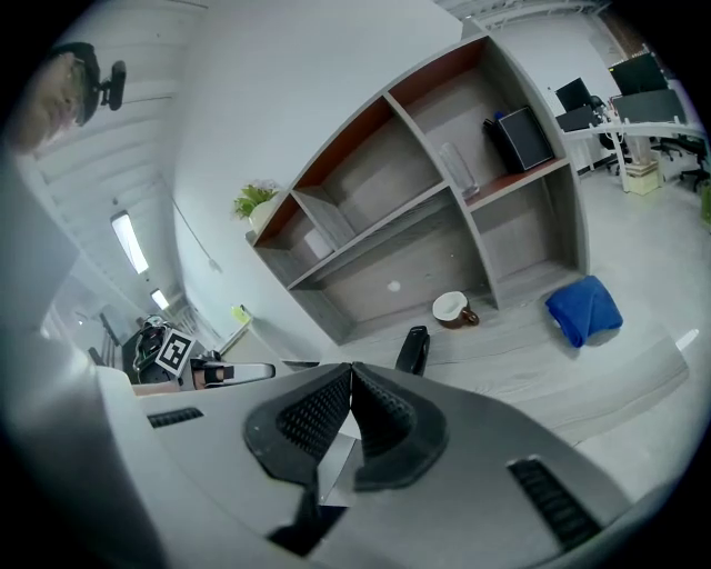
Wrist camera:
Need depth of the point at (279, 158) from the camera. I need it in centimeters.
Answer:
51.4 centimeters
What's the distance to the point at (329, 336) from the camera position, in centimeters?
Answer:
69.5 centimeters
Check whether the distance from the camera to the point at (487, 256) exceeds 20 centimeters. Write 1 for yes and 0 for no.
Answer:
1
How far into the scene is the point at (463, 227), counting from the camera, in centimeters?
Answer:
40.6 centimeters
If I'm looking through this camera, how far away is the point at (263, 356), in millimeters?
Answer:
1121 millimeters
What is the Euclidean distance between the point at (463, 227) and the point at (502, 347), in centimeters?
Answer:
31.9 centimeters
